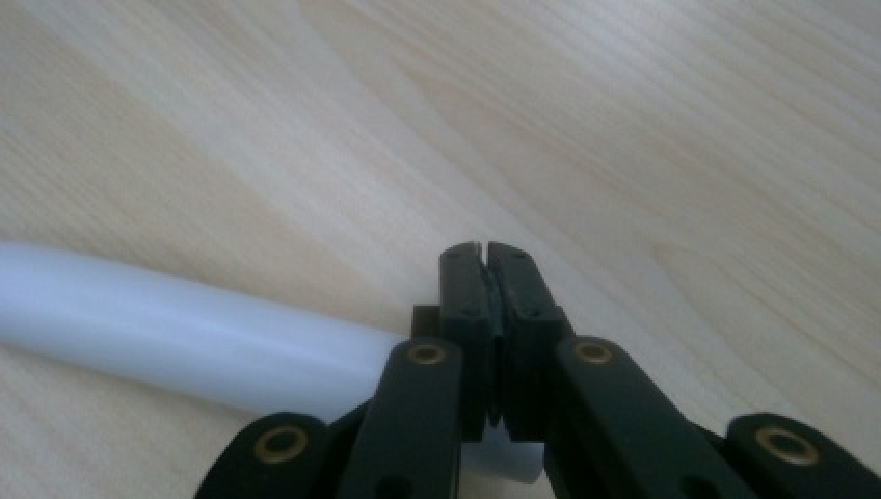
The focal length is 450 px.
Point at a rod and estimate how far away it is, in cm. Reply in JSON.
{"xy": [177, 329], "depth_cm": 10.4}
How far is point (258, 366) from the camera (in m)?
0.097
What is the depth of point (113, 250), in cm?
12.8
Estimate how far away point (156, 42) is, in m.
0.149
